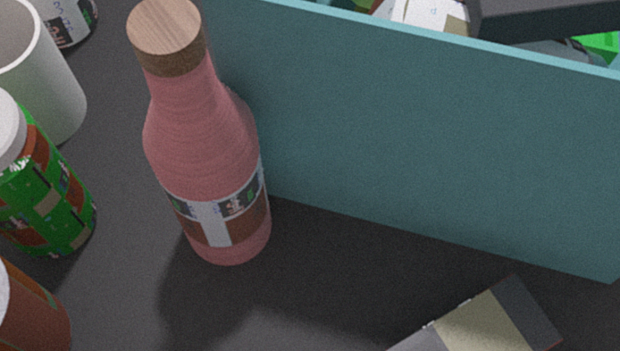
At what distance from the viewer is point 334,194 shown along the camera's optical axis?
18.22 inches

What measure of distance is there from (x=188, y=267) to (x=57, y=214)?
9.5 centimetres

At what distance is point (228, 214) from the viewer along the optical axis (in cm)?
39.3

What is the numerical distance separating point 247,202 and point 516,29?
0.591 ft

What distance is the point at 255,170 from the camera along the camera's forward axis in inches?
14.97

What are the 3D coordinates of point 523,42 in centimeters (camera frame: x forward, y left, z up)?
(39.8, -12.4, 7.7)

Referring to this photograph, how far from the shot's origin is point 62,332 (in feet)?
1.427

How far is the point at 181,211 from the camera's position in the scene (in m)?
0.394

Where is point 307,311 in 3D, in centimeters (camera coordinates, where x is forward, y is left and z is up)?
(46.1, 0.2, -9.1)

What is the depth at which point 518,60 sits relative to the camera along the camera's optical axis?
28.4 cm

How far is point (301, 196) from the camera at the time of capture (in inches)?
18.99

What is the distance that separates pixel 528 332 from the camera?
1.365ft

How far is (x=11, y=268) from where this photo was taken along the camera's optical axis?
37.8 cm

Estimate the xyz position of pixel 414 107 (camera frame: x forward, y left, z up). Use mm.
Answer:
(338, -51, 33)
